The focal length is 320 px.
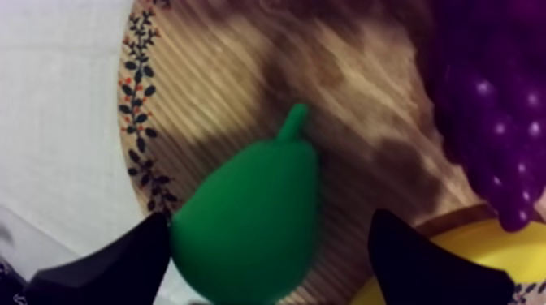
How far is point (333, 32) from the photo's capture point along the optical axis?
13.1 cm

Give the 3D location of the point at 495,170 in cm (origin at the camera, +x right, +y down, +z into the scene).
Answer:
(8.1, 0.6, 10.1)

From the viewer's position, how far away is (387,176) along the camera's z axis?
14.4cm

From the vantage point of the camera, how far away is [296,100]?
5.64 inches

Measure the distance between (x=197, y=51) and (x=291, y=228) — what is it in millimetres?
94

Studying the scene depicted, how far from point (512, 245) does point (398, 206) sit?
6.1cm

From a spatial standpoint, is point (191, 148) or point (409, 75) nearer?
point (409, 75)

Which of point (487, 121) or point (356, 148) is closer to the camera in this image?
point (487, 121)

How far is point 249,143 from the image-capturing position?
0.15 metres

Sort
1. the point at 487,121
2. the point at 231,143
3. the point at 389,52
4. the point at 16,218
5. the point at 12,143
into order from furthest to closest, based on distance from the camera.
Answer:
the point at 16,218, the point at 12,143, the point at 231,143, the point at 389,52, the point at 487,121

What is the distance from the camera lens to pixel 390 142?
14.0 centimetres

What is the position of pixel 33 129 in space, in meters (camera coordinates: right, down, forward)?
(-0.194, -0.019, 0.191)

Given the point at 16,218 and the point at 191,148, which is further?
the point at 16,218

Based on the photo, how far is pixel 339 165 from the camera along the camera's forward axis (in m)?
0.15

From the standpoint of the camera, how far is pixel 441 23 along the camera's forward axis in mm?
97

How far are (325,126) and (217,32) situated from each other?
6.8cm

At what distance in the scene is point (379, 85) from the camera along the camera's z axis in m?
0.13

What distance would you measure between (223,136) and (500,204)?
5.18 inches

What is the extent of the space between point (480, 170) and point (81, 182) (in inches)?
9.28

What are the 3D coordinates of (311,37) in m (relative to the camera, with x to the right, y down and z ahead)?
(0.013, -0.052, 0.134)

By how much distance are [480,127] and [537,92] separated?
25 mm

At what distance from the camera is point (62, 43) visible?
16.4 centimetres

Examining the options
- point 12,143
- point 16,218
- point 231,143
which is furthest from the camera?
point 16,218
